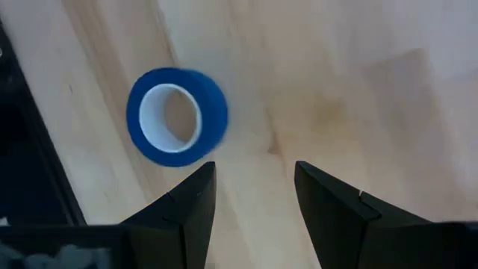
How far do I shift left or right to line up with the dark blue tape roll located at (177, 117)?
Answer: left: 5.3cm
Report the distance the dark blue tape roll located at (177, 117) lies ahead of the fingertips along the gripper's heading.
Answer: 7.0cm
